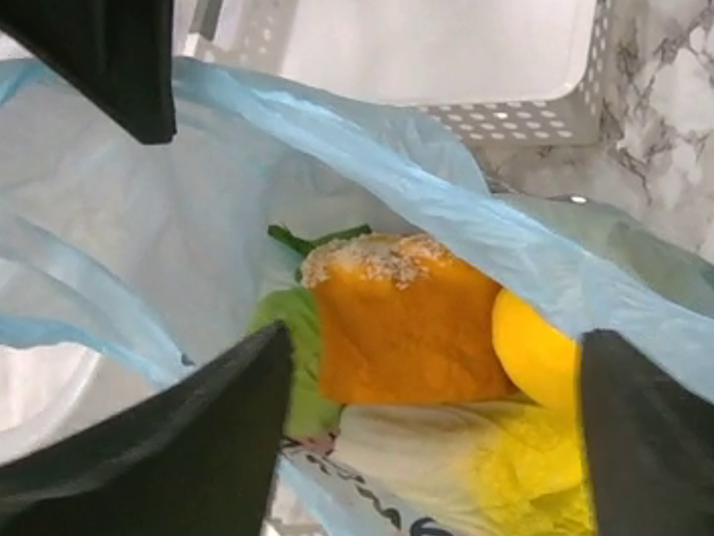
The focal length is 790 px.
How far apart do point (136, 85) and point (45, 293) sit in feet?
0.275

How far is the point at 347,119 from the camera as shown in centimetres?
30.8

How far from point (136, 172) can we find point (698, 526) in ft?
1.025

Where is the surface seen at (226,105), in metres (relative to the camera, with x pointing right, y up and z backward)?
(-0.052, 0.066, -0.330)

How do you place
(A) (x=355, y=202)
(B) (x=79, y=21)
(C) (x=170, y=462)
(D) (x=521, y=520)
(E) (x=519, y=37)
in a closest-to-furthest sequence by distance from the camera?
(C) (x=170, y=462) < (B) (x=79, y=21) < (D) (x=521, y=520) < (A) (x=355, y=202) < (E) (x=519, y=37)

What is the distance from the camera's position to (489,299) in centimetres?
38.1

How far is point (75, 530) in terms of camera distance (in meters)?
0.074

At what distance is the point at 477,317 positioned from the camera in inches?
14.96

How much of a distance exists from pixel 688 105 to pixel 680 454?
429mm

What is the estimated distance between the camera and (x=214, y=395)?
11.1 centimetres

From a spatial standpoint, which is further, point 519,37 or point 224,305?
point 519,37

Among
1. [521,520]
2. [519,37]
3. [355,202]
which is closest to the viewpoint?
[521,520]

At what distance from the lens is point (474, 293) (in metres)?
0.378

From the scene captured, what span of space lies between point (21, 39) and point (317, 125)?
0.337 feet

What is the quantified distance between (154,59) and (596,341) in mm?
224

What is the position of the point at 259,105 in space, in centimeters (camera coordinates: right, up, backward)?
(-3.8, 6.4, -32.0)

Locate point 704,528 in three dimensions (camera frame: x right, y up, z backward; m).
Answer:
(0.034, -0.026, -0.075)

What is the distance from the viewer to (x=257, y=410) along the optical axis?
0.432ft

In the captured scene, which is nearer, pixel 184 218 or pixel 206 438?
pixel 206 438

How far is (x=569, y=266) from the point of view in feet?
0.809

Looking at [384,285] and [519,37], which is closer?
[384,285]

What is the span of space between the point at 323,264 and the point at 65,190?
0.123m

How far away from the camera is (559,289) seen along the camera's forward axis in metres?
0.247
